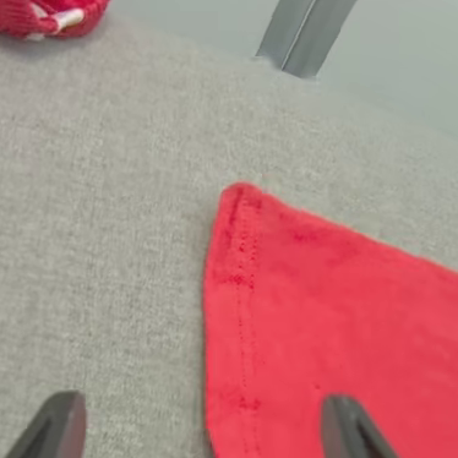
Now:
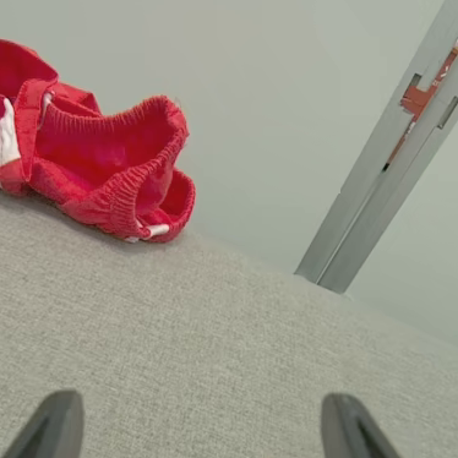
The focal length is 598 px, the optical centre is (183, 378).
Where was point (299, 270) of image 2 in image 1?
[262, 47]
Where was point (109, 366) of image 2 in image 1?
[21, 240]
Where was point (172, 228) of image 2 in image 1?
[88, 13]
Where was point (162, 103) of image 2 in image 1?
out of view
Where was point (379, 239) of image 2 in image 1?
out of view
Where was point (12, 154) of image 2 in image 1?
out of view
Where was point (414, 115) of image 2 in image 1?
out of view
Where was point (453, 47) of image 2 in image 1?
out of view
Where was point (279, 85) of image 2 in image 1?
out of view
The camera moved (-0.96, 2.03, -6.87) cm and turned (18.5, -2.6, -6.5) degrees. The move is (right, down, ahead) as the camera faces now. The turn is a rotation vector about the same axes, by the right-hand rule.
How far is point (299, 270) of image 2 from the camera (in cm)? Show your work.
In image 1: (262, 47)
Lens distortion: small
Without the rotation = (262, 47) rotated by (-18.5, 2.6, 6.5) degrees = (303, 277)
Parallax in y = 277 − 270 = 7 px, too small to triangulate
Depth by eye ≈ 77.4 cm
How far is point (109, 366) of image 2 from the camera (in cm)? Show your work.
In image 1: (21, 240)
Lens distortion: small
Without the rotation = (21, 240) rotated by (-18.5, 2.6, 6.5) degrees = (59, 420)
Parallax in y = 420 − 366 = 54 px
Pixels from centre = 420 − 378 = 42 px
Depth = (focal length × move down − pixels from centre × move ahead) / parallax = (598 × 2.03 − 42 × (-6.87)) / 54 = (1213.94 − (-288.54)) / 54 = 1502.48 / 54 = 27.8 cm
